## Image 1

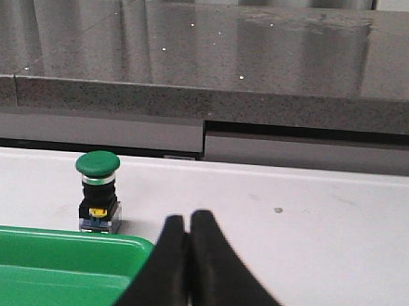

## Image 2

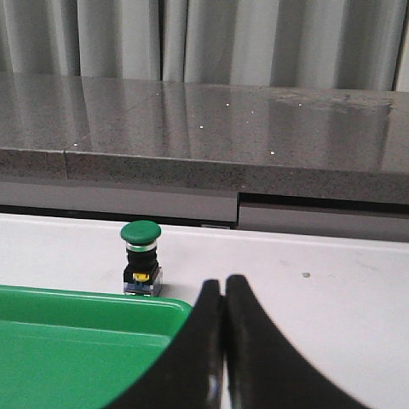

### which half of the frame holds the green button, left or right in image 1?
left

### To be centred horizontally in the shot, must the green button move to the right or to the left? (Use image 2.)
right

